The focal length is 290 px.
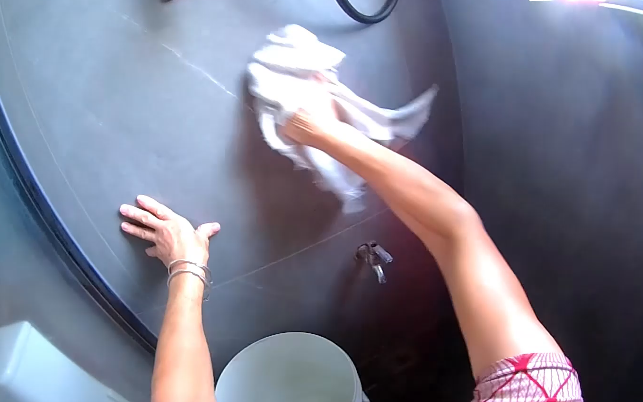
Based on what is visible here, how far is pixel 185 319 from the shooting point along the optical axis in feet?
0.98

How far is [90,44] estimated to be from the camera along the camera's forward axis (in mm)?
262

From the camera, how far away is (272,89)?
0.36 meters

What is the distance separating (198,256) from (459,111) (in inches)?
22.54

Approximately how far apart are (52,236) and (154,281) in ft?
0.69

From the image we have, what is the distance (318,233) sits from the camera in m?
0.55

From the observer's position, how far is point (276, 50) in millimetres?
356

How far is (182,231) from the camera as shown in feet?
1.25

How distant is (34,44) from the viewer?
21.3cm

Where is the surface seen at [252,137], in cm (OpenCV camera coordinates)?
(-10.5, -9.7, 43.0)

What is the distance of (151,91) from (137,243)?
0.25 m

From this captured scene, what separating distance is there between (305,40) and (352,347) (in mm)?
737

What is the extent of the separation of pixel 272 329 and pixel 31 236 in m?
0.54

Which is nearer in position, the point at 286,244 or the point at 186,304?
the point at 186,304

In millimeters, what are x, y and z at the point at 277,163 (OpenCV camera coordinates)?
(-71, -60, 461)

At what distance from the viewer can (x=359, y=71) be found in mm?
438

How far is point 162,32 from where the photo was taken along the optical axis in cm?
30.3

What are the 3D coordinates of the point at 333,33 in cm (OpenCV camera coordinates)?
(2.7, -25.4, 39.5)

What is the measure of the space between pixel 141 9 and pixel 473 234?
1.611ft
